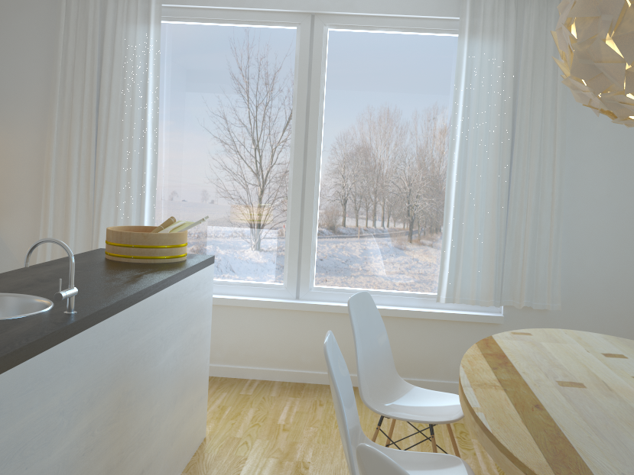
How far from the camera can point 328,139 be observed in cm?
453

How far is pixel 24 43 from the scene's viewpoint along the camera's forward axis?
4554 mm

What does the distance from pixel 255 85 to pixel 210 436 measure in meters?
2.27

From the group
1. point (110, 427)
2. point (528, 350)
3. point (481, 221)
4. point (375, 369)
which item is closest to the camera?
point (110, 427)

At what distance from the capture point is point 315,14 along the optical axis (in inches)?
174

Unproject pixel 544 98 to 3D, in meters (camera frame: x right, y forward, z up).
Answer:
(1.45, 4.24, 0.89)

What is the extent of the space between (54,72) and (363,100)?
6.72ft

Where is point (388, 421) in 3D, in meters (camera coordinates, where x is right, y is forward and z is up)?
(0.41, 3.94, -1.06)

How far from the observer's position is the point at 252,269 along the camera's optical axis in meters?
4.65

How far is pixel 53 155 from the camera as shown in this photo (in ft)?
14.8

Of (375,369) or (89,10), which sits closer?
(375,369)

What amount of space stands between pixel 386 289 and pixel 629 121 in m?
2.65

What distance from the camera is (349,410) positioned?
2.25 m

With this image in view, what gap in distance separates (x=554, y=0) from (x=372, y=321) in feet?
8.39

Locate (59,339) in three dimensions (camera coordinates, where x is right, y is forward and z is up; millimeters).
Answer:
(-677, 1820, -267)

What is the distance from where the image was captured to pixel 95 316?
204cm

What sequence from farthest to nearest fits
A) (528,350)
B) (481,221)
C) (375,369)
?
(481,221) > (375,369) > (528,350)

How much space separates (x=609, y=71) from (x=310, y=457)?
2328mm

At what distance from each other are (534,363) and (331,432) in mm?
1501

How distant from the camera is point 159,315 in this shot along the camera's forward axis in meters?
2.66

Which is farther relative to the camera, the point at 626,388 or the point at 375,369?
the point at 375,369

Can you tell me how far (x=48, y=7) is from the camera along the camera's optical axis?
4.52m

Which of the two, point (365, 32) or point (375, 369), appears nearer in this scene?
point (375, 369)
